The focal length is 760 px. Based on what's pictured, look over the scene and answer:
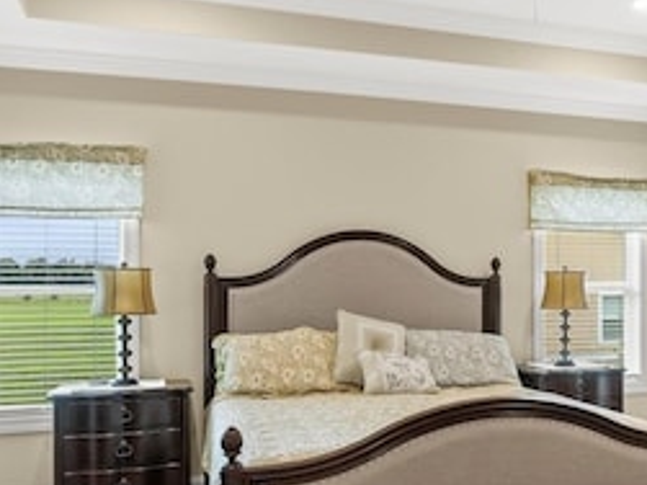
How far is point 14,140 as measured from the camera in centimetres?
442

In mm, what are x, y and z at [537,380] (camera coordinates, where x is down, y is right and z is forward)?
(882, 1368, 4640)

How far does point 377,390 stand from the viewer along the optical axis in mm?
3942

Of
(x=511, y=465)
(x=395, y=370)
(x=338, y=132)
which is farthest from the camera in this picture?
(x=338, y=132)

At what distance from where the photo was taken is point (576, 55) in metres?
4.69

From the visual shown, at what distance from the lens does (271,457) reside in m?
2.49

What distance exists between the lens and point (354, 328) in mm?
4285

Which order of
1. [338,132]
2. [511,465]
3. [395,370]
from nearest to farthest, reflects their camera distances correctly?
[511,465] < [395,370] < [338,132]

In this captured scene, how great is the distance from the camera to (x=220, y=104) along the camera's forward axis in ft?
15.3

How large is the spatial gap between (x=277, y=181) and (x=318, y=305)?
788mm

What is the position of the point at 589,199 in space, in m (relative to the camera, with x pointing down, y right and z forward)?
(-0.29, 1.85, 5.10)

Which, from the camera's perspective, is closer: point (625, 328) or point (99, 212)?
point (99, 212)

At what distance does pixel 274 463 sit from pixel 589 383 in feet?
9.37

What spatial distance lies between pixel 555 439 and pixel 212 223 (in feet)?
8.58

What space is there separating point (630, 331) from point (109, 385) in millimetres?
3568

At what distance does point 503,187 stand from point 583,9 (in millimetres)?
1244

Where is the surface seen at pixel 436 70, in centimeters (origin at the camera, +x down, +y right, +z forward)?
(-101, 69, 456)

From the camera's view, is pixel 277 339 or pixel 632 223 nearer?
pixel 277 339

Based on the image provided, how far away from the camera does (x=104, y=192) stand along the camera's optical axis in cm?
442

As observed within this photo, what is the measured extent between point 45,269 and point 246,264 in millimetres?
1116

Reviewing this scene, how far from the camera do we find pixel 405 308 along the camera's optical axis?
471 centimetres

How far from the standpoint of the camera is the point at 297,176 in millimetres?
4712

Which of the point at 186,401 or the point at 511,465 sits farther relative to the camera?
the point at 186,401
